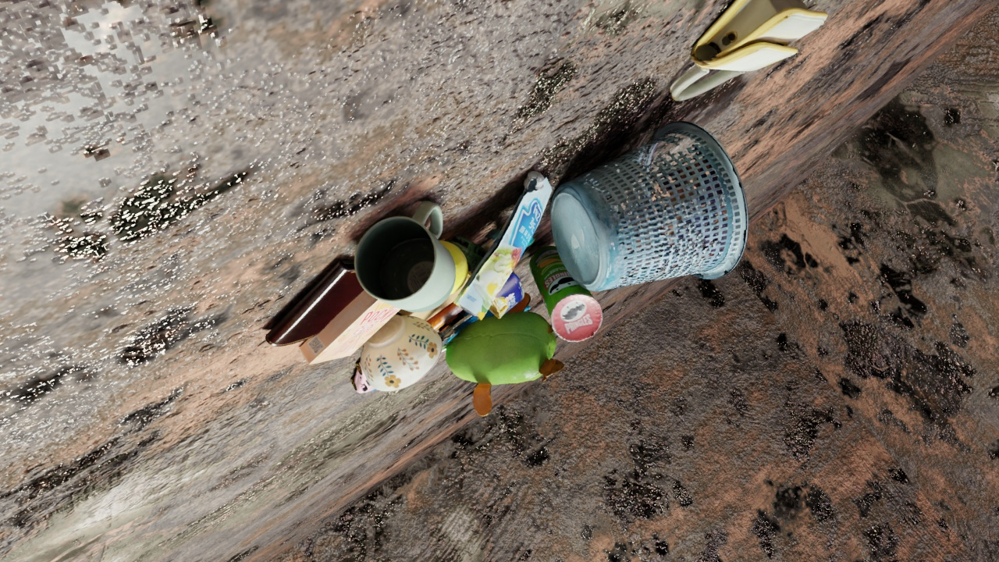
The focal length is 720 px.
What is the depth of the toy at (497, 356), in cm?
111.0
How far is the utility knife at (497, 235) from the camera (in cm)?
96.1
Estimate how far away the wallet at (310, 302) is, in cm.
76.5
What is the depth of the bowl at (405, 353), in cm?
95.3
